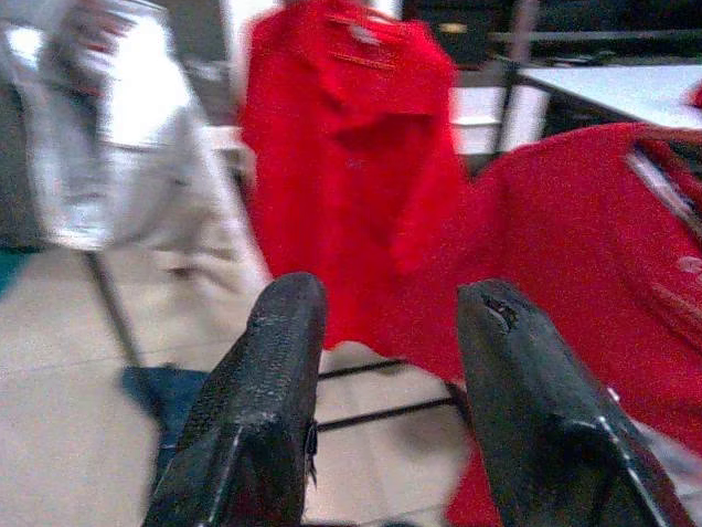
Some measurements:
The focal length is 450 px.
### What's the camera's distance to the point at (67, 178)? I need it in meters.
Roughly 0.601m.

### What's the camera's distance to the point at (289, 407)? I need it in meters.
Roughly 0.062m.

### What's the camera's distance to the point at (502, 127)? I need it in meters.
Roughly 0.764m.

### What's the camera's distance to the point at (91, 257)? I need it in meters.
Roughly 0.691m.

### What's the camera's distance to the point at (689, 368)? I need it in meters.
Roughly 0.294m.

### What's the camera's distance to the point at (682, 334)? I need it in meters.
Roughly 0.295m.

